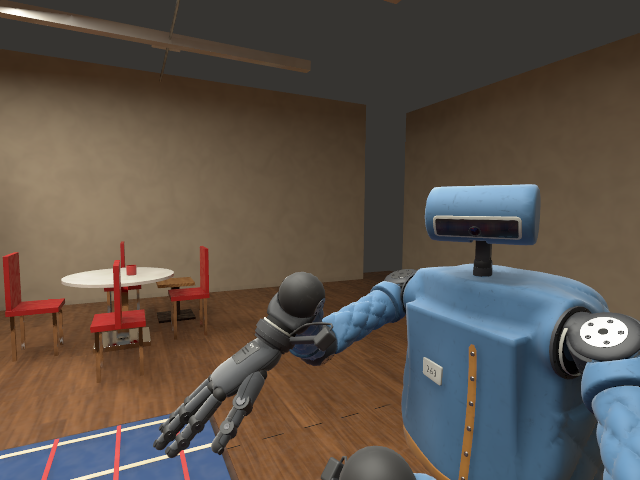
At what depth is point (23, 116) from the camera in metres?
5.149

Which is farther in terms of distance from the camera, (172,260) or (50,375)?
(172,260)

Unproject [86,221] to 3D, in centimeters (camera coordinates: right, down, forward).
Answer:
(-343.3, -27.2, 556.7)

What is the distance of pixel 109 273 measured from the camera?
13.344 feet

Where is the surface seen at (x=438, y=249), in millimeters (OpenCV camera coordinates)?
(2316, 186, 7402)

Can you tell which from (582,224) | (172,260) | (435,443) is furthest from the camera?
(172,260)

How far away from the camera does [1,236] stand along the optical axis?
5143mm

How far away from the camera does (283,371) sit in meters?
3.333

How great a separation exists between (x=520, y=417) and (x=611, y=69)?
18.644 feet

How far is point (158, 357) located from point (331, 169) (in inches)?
187.56

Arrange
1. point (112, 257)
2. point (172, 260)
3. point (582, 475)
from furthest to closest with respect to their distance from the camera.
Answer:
point (172, 260) > point (112, 257) > point (582, 475)

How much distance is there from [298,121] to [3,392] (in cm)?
559.4

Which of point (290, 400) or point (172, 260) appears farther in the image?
point (172, 260)

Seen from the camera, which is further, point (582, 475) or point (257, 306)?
point (257, 306)

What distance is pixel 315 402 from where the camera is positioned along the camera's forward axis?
280.4cm

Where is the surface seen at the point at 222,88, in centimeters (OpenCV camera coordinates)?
(-161.6, -251.1, 627.6)

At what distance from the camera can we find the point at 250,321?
15.753 ft

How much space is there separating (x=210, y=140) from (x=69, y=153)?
200.4 centimetres

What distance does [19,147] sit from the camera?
5.156 m

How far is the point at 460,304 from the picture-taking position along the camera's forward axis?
78.0 centimetres

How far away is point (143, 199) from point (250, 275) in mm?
2141

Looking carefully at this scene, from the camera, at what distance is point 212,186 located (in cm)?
632.6

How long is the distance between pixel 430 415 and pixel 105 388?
3.006 metres
